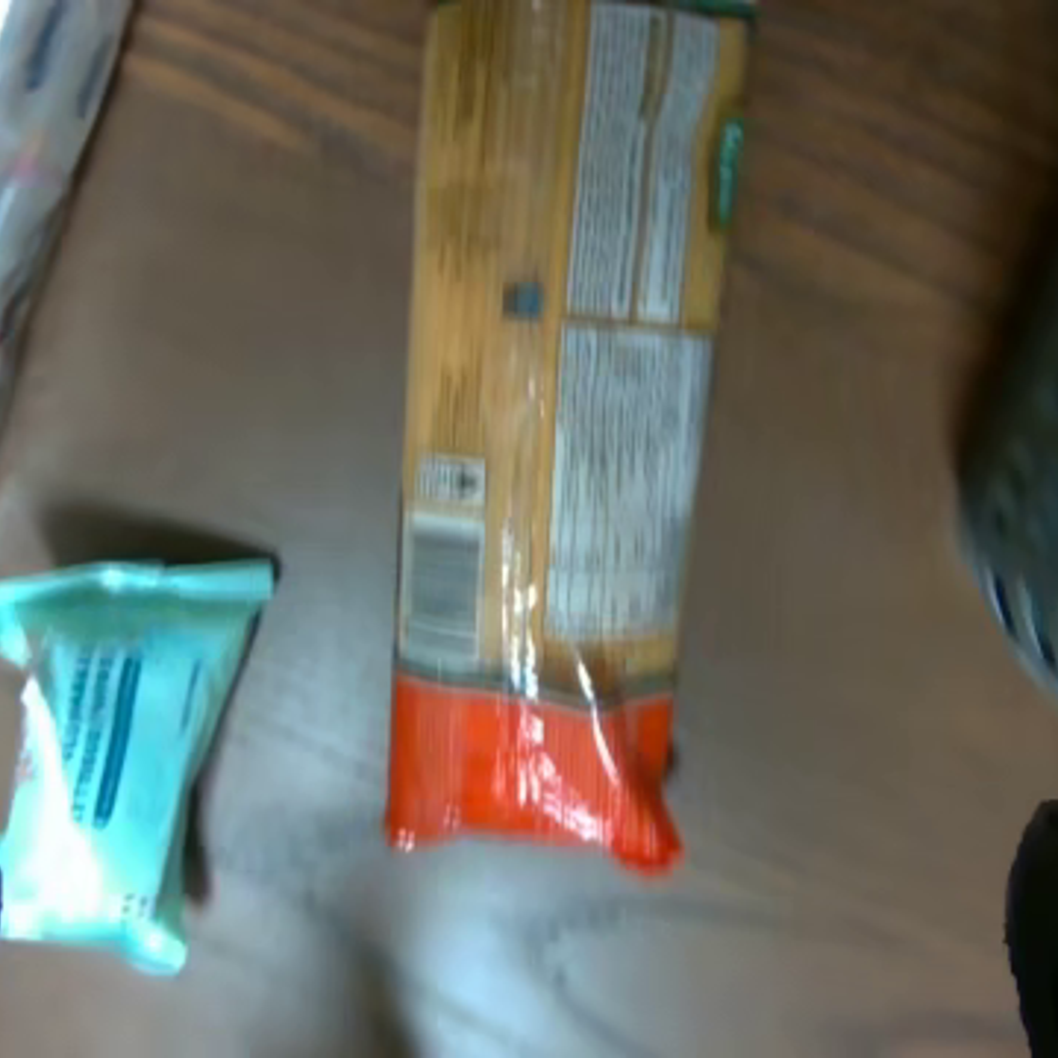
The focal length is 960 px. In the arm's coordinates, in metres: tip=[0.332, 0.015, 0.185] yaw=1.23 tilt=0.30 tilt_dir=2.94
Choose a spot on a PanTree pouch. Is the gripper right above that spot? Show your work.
PanTree pouch: pixel (121, 633)
Spot straight below the gripper: (467, 558)
Gap right in the picture ≈ -0.096 m
Gap up in the picture ≈ -0.022 m
Picture right, in the arm's axes = (cos(yaw), sin(yaw)) = (cos(1.23), sin(1.23)) = (0.334, 0.942)
Picture up, in the arm's axes = (-sin(yaw), cos(yaw)) = (-0.942, 0.334)
Move = gap right × picture right + gap up × picture up = -0.096 × (0.334, 0.942) + (-0.022) × (-0.942, 0.334) = (-0.011, -0.098) m
New position = tip + move = (0.332, 0.015) + (-0.011, -0.098) = (0.321, -0.083) m
Distance to move = √((-0.011)² + (-0.098)²) = 0.099 m
Lined up (within 0.02 m)? 0.099 ≥ 0.02, so no
